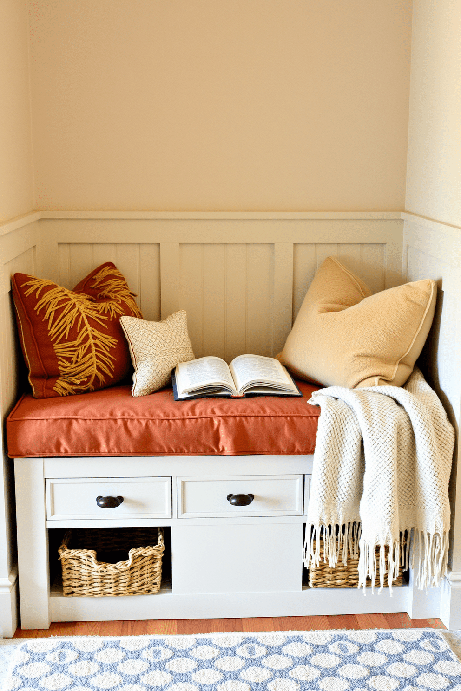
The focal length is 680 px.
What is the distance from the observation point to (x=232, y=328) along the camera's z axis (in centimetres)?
256

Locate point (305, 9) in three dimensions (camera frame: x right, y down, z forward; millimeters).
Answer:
(261, -1171, 2363)

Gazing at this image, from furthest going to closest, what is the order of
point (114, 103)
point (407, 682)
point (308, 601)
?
point (114, 103) > point (308, 601) > point (407, 682)

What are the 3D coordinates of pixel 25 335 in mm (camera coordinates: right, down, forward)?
(-616, -30, 2041)

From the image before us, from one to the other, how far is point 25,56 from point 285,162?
3.16 feet

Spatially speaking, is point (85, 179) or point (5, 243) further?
point (85, 179)

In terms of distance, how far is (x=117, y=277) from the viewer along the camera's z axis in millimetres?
2389

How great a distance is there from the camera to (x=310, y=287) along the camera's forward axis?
2.40m

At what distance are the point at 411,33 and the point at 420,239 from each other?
761mm

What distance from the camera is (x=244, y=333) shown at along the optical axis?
101 inches

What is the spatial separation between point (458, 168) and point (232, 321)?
0.97 metres

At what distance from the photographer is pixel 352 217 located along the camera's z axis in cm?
248

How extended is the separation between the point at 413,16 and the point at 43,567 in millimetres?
2184

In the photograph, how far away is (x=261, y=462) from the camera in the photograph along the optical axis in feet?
6.32

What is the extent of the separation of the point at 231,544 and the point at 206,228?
112 centimetres

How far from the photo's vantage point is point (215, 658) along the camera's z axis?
178 centimetres

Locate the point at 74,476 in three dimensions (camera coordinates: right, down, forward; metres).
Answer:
(-0.44, 0.37, 1.91)

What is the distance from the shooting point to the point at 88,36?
7.68 feet

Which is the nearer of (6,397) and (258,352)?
(6,397)

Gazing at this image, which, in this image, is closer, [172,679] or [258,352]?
[172,679]

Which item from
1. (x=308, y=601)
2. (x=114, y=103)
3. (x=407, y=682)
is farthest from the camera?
(x=114, y=103)

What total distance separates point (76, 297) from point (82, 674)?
1.08 meters

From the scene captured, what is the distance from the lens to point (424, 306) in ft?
6.63
